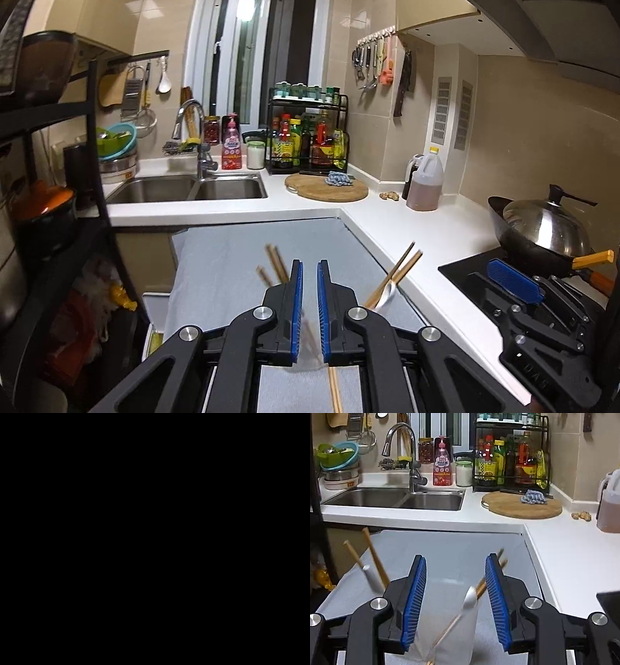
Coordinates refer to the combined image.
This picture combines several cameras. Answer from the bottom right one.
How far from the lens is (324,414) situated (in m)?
1.079

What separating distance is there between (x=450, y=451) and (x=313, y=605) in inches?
43.43

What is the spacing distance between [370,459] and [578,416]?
1.191m

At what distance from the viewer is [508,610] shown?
0.081 metres

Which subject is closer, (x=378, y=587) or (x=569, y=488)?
(x=378, y=587)

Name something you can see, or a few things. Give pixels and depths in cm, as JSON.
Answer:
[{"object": "steel sink", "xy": [396, 498], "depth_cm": 109.5}, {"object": "white counter", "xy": [576, 549], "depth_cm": 59.3}]

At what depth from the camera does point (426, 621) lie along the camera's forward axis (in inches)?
11.50

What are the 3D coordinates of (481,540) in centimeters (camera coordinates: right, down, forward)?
(5.4, 0.6, 74.1)

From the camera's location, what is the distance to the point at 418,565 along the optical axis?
110mm

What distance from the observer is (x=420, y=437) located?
1206 millimetres

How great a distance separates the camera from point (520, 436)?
1.105 m

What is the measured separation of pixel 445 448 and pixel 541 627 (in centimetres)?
122.5

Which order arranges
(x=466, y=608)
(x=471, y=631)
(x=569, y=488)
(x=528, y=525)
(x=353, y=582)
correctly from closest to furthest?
(x=466, y=608), (x=471, y=631), (x=353, y=582), (x=528, y=525), (x=569, y=488)

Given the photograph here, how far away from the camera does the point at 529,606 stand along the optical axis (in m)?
0.080

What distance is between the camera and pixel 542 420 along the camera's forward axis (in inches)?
41.78

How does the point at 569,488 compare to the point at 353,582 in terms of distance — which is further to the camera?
the point at 569,488

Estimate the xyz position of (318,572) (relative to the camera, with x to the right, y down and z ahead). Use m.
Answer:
(-0.672, 0.178, 0.877)

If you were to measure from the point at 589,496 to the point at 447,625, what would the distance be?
79.3cm
